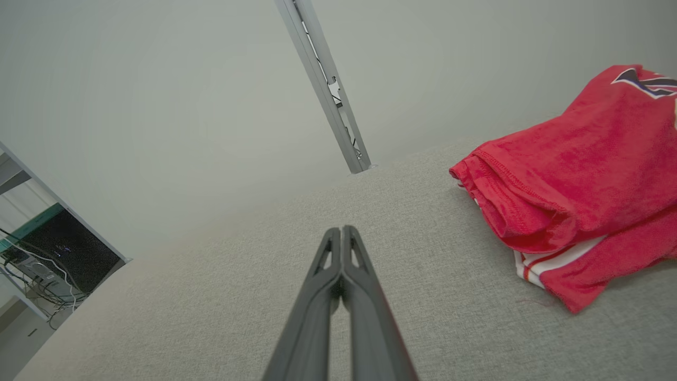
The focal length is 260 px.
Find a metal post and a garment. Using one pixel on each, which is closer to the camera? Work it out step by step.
Metal post: pixel (311, 54), depth ~ 63.7 cm
Garment: pixel (569, 183), depth ~ 19.1 cm
Comparison: 19.1 < 63.7
Closer to the camera: garment
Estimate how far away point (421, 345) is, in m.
0.19
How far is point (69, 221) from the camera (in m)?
1.42
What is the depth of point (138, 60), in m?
0.65
